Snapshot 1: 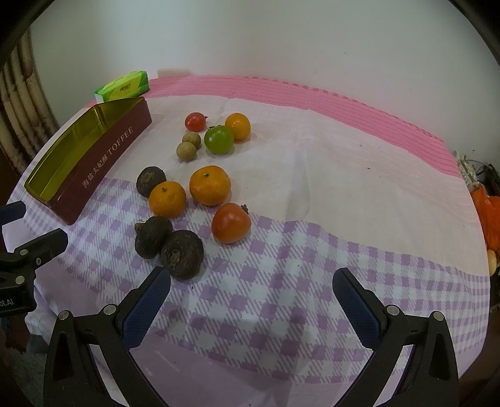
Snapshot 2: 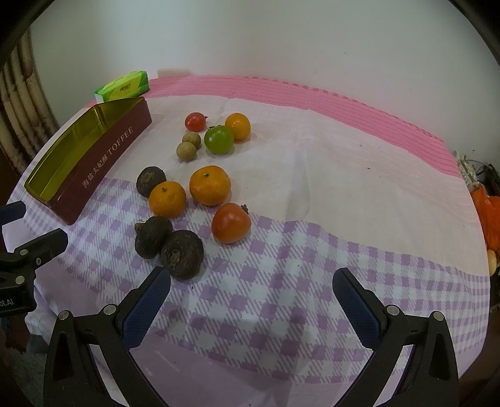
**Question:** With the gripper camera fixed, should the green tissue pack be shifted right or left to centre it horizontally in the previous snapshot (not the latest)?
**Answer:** right

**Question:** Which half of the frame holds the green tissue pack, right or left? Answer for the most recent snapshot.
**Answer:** left

